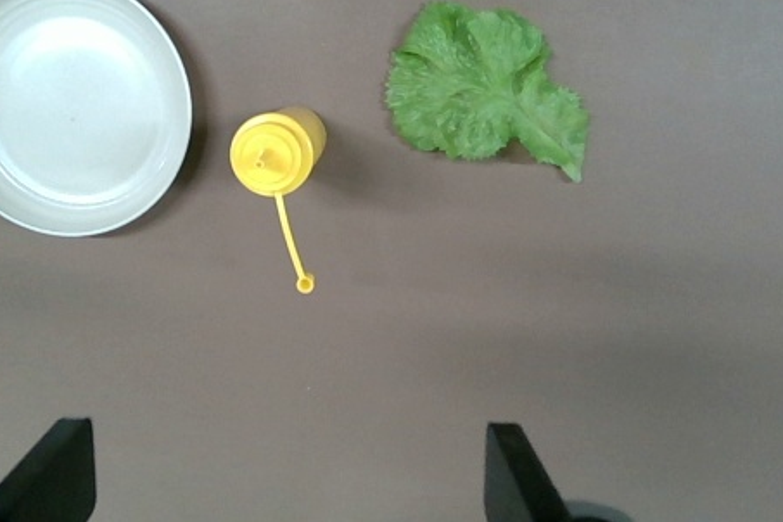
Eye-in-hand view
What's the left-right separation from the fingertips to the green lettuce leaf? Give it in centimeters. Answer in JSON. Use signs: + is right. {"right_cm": 11.1}
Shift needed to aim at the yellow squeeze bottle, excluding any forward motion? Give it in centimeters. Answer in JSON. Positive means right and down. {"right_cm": -2.0, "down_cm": -6.3}
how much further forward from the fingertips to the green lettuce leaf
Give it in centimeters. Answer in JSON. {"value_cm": 34.4}
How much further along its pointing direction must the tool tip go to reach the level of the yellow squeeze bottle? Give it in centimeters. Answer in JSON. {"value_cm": 21.3}
